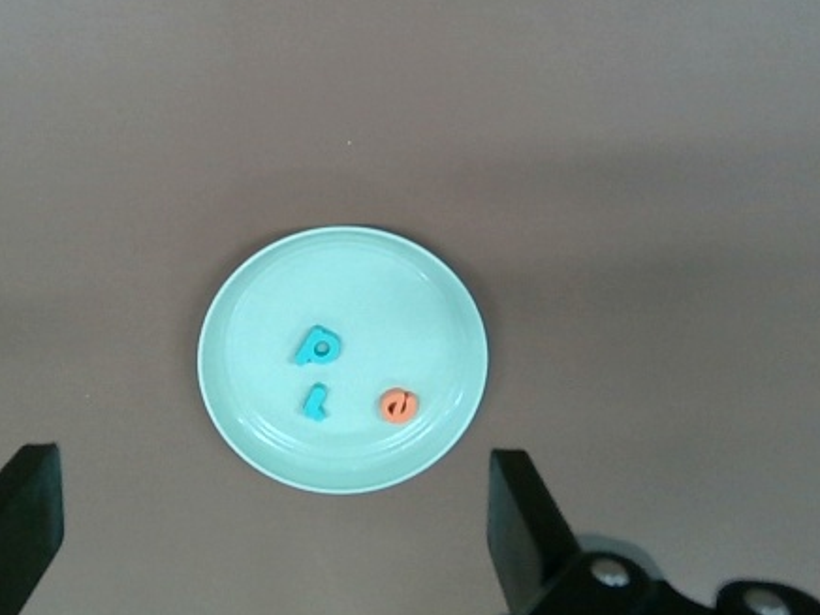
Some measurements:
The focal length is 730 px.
Looking at the plate, how wide is it? -> 197 mm
